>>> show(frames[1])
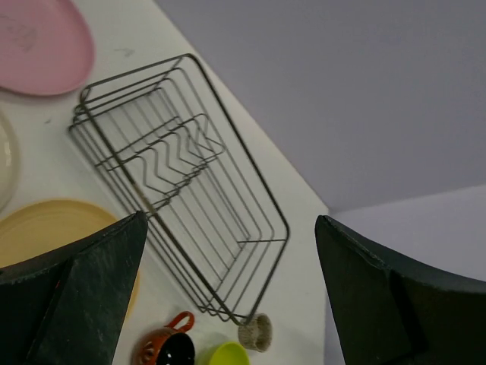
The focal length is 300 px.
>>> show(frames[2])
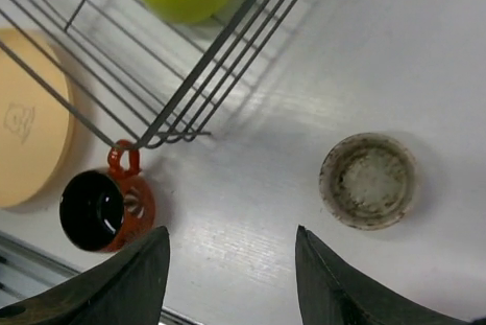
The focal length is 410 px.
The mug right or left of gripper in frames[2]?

Left

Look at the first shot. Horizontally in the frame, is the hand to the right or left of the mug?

Right

